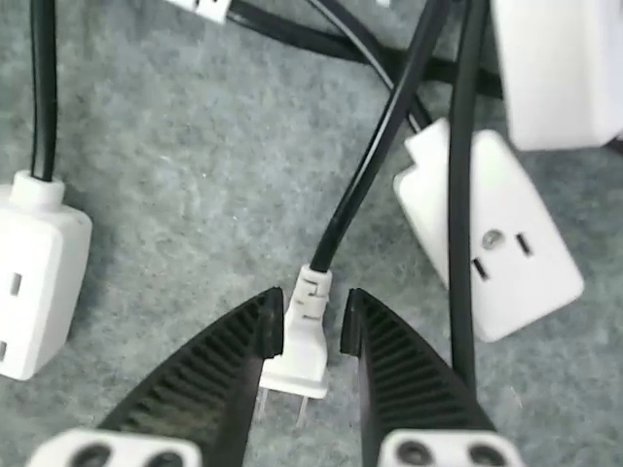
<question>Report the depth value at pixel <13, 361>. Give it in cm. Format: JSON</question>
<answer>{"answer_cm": 12}</answer>
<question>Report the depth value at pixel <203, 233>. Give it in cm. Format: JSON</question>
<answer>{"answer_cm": 13}</answer>
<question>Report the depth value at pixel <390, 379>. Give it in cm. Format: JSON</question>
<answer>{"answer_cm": 9}</answer>
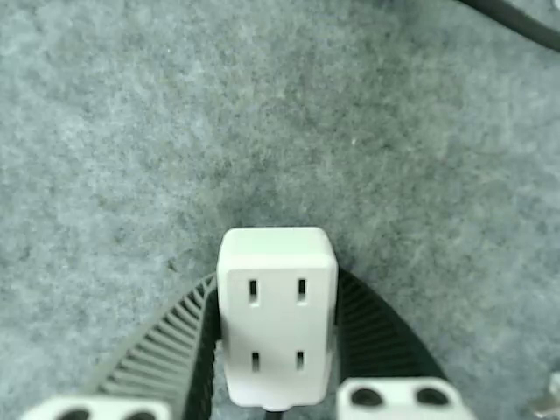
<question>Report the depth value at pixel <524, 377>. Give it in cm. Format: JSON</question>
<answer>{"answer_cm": 14}</answer>
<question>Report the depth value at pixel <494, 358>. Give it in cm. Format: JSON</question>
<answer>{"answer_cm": 14}</answer>
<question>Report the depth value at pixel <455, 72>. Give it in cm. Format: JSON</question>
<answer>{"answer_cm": 12}</answer>
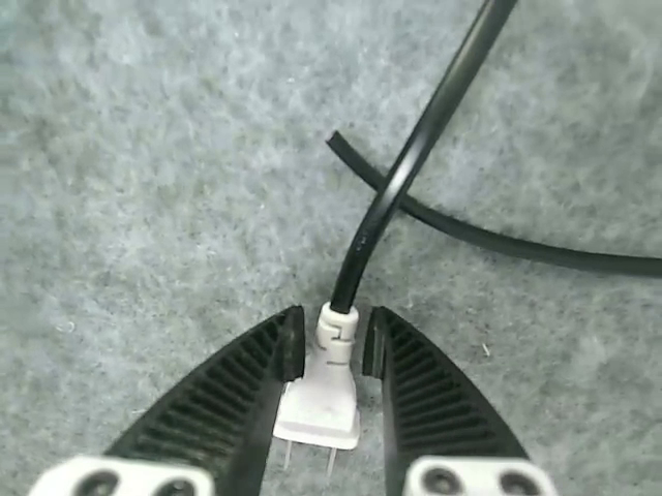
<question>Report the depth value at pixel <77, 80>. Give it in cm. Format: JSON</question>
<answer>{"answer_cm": 11}</answer>
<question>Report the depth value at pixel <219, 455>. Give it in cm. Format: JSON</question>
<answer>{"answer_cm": 8}</answer>
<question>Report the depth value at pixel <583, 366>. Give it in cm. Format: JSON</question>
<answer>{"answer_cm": 13}</answer>
